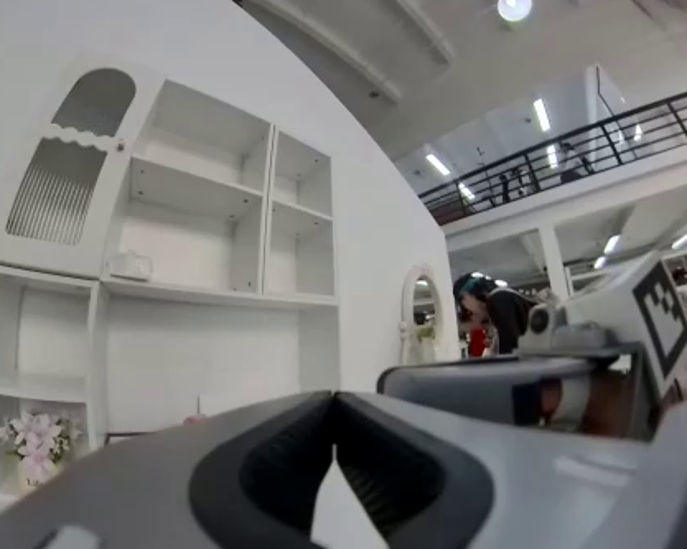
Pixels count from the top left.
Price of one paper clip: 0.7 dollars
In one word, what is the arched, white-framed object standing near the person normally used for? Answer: Reflection
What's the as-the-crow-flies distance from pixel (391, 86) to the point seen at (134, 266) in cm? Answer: ~548.2 centimeters
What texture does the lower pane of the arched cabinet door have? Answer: Vertical ribbed lines
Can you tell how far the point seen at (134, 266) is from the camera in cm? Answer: ~43.6 centimeters
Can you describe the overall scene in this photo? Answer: A low, wide-angle view shows a white shelving cabinet against a white wall, with dark gripper jaws in the foreground. To the right there is an arched mirror, a person with dark hair leaning forward, and a device with a black-and-white marker. Behind them is a large indoor space with an upper level, a black railing and bright ceiling lights.
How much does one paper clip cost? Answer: 0.7 dollars
